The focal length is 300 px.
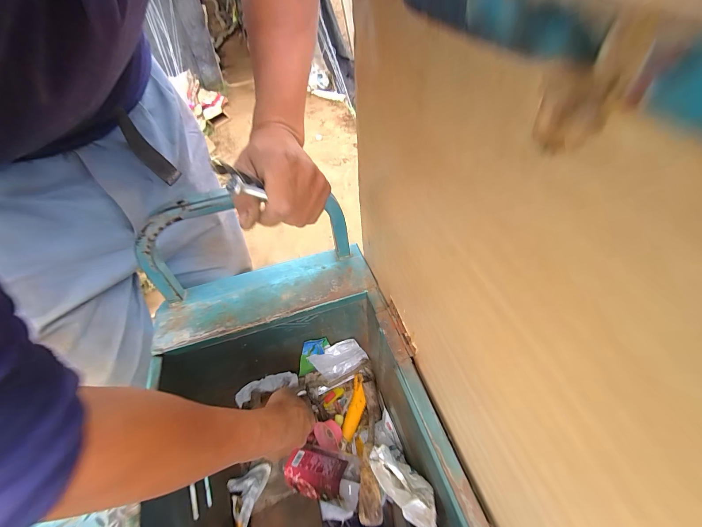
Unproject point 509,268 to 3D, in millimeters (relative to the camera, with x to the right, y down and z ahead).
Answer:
(74, 2, 139)

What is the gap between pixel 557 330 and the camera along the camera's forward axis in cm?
12.3

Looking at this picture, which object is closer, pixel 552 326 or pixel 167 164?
pixel 552 326

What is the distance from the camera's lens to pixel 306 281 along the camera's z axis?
440mm

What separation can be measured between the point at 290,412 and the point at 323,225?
1.34m

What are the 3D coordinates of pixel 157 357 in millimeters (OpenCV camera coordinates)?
(-243, 118, 376)

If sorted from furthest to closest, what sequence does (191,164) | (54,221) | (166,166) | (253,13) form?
(191,164)
(166,166)
(54,221)
(253,13)

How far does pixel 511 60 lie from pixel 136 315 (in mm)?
575

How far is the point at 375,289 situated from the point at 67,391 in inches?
12.57

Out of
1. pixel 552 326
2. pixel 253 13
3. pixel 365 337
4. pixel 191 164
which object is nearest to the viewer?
pixel 552 326

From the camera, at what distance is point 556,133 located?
0.319ft

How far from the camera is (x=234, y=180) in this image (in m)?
0.24

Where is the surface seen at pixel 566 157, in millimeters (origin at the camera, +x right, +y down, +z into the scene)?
(69, -34, 95)

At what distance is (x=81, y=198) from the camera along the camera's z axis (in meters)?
0.42

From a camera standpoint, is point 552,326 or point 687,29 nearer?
point 687,29

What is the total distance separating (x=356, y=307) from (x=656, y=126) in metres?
0.49

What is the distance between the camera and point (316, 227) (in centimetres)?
166.0

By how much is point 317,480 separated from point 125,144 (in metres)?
0.58

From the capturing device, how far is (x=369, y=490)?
43.7 centimetres

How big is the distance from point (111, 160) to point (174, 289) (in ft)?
0.68

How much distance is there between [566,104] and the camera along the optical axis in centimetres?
9.1

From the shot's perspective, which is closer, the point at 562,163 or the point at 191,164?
the point at 562,163

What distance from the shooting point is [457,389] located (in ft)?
0.82
